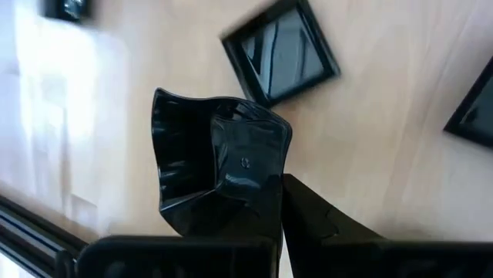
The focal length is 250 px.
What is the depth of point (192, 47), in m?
0.202
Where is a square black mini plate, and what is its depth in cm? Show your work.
Position in the image: (278, 50)
Endpoints: (236, 72), (321, 31)
Apparent size = √((321 - 236)² + (72 - 31)²) = 94 px
True size ≈ 6.4 cm
Depth = focal length · true size / apparent size = 250 · 6.4 / 94 = 17.0 cm
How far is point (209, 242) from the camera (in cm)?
3.5
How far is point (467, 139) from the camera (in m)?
0.137
